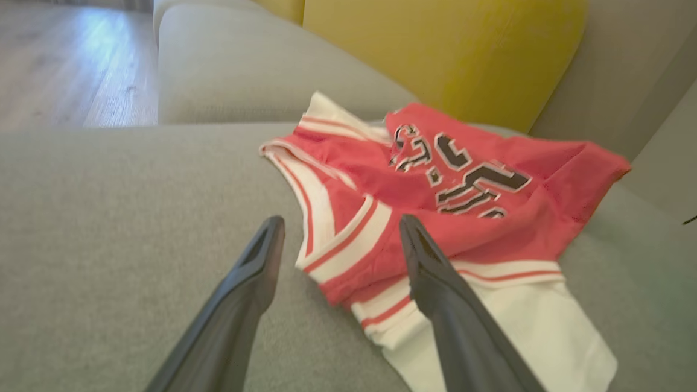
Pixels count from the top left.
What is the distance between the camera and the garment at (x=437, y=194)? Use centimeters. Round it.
about 24 centimeters

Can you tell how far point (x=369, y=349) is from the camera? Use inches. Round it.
about 6 inches

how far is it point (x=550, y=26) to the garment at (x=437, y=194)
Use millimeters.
about 643 millimeters

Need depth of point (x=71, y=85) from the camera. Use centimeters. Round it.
about 114 centimeters

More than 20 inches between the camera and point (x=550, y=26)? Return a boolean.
true

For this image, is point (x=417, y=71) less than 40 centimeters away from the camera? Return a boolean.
false

